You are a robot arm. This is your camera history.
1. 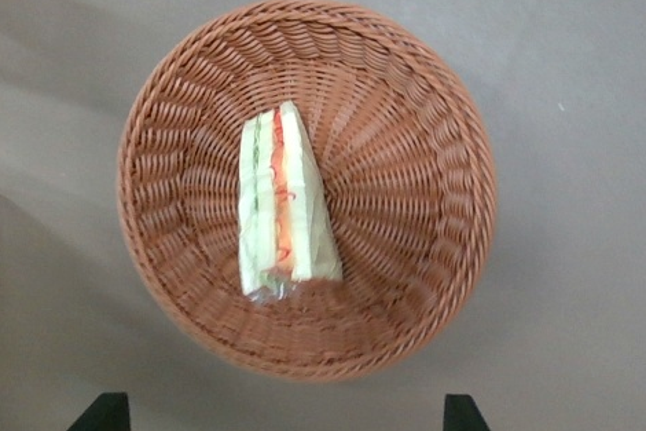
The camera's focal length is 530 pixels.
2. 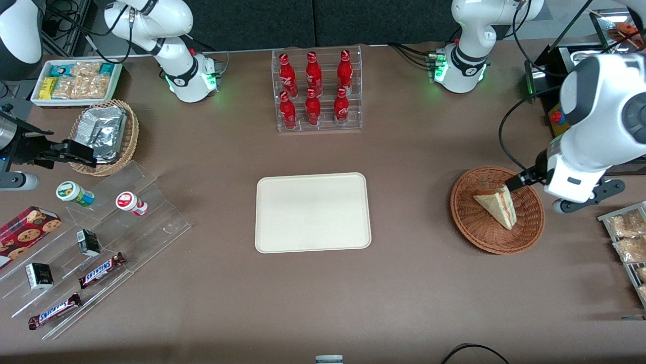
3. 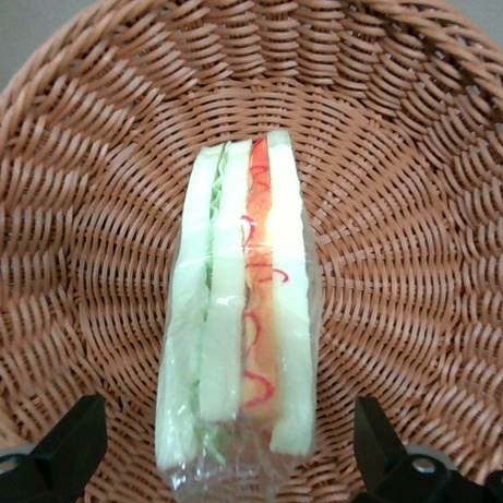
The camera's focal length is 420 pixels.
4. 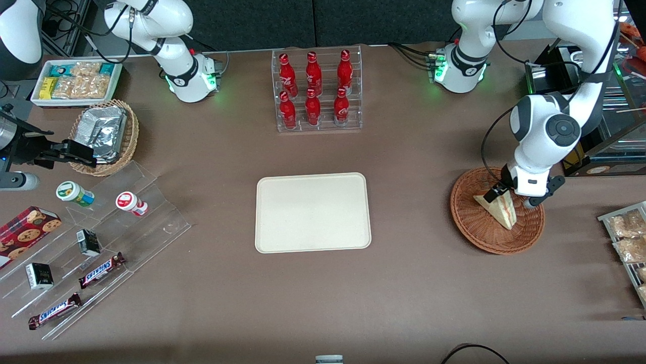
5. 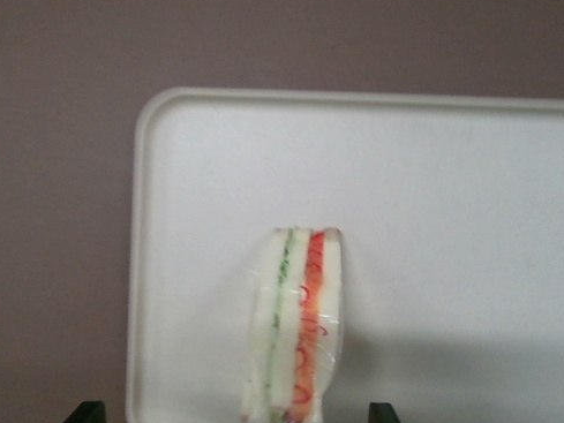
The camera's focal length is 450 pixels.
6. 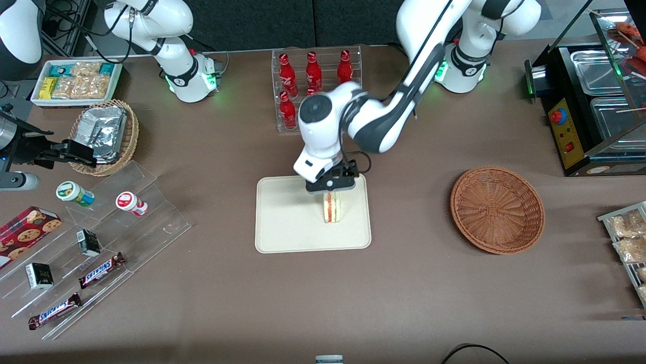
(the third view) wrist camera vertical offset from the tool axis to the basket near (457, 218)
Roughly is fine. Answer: Up: 7 centimetres
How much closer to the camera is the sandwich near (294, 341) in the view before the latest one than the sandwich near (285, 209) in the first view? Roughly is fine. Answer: 11 centimetres
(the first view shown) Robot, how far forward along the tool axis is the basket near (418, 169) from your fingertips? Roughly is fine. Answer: 28 centimetres
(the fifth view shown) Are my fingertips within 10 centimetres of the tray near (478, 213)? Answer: Nope
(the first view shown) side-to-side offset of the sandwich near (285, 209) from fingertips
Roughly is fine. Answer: Left: 2 centimetres
